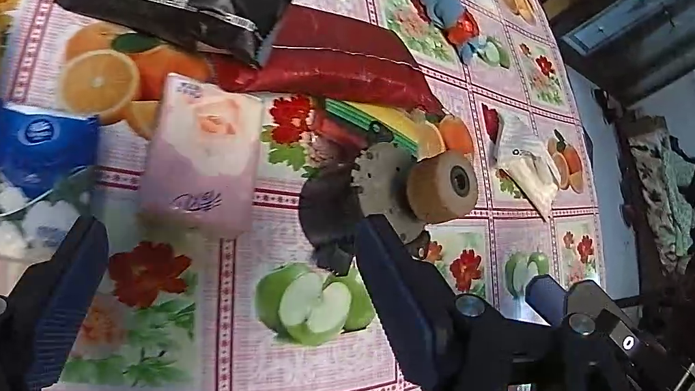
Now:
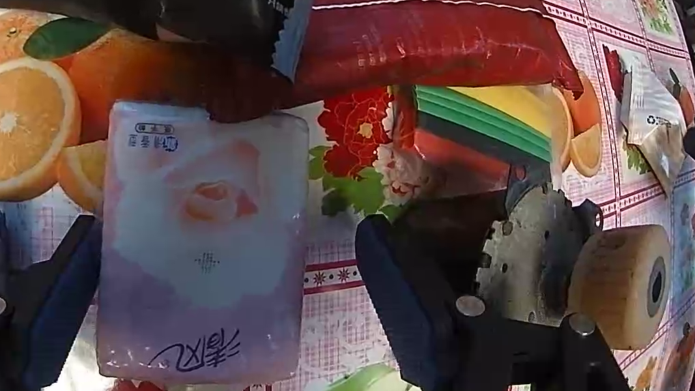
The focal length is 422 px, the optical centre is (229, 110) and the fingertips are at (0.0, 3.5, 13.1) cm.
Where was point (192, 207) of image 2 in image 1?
[204, 125]
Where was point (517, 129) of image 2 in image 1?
[394, 135]
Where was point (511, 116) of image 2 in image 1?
[390, 126]
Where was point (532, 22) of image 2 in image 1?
[402, 70]
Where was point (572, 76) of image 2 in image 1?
[433, 106]
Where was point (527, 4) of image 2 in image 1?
[402, 60]
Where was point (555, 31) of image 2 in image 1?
[423, 79]
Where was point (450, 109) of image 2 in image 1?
[348, 114]
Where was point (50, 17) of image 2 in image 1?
[127, 30]
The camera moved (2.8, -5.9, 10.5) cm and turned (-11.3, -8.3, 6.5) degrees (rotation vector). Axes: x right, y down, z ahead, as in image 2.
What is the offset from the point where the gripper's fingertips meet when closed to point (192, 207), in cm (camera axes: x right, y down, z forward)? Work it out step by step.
Same point in image 1: (204, 125)
Lens distortion: small
With the camera's turn undone = (204, 125) rotated by (11.3, 8.3, -6.5) degrees = (262, 40)
Disparity in y = 40 − 207 = -167 px
Pixels from centre = 40 − 110 = -70 px
Depth = (focal length × move down − pixels from centre × move ahead) / disparity = (422 × (-5.9) − (-70) × 10.5) / (-167) = (-2489.8 − (-735)) / (-167) = -1754.8 / (-167) = 10.5 cm
Right of the camera = (x − centre x) × depth / focal length = (192 − 229) × 10.5 / 422 = -0.9 cm
Down from the camera = (y − centre y) × depth / focal length = (207 − 110) × 10.5 / 422 = 2.4 cm
Offset = (right, down, depth) − fingertips = (-0.9, 2.4, 10.5) − (0.0, 3.5, 13.1) = (-0.9, -1.1, -2.6) cm
Between the fingers? maybe
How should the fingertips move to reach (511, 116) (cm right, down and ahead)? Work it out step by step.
Same point in image 1: (390, 126)
Lens distortion: noticeable, but triangulation still works here
With the camera's turn undone = (390, 126) rotated by (11.3, 8.3, -6.5) degrees = (464, 17)
Disparity in y = 17 − 116 = -99 px
Pixels from centre = 17 − 110 = -93 px
Depth = (focal length × move down − pixels from centre × move ahead) / disparity = (422 × (-5.9) − (-93) × 10.5) / (-99) = (-2489.8 − (-976.5)) / (-99) = -1513.3 / (-99) = 15.3 cm
Right of the camera ≈ 12.2 cm
Down from the camera ≈ 0.3 cm
Offset = (right, down, depth) − fingertips = (12.2, 0.3, 15.3) − (0.0, 3.5, 13.1) = (12.2, -3.2, 2.2) cm
Between the fingers? no
